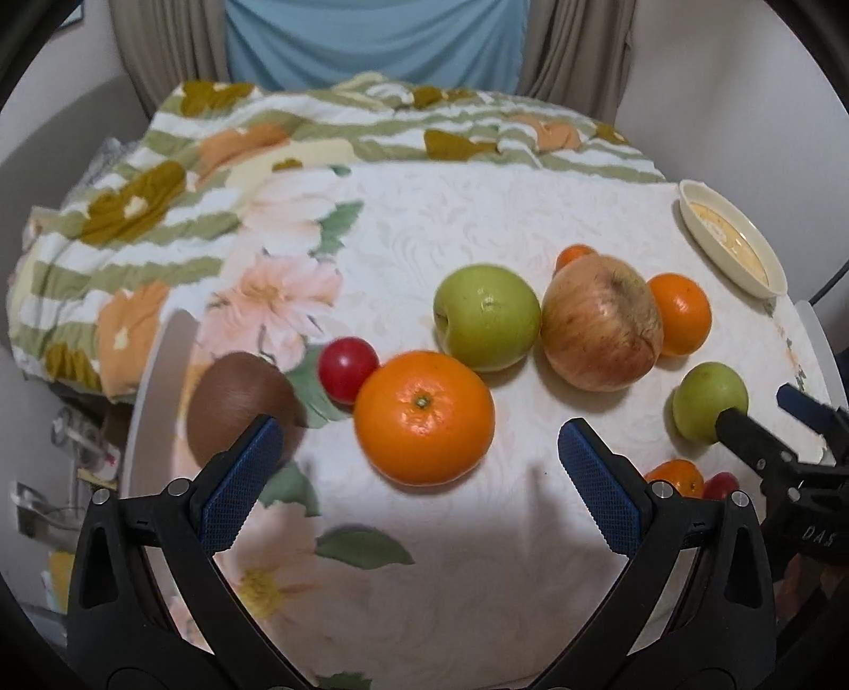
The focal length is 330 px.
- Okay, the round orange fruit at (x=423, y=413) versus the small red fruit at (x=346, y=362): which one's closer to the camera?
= round orange fruit
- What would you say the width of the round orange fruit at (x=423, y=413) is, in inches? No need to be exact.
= 2
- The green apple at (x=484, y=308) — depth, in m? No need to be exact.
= 0.14
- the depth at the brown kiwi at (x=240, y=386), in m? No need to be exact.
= 0.12
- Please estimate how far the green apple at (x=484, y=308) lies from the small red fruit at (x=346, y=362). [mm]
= 67
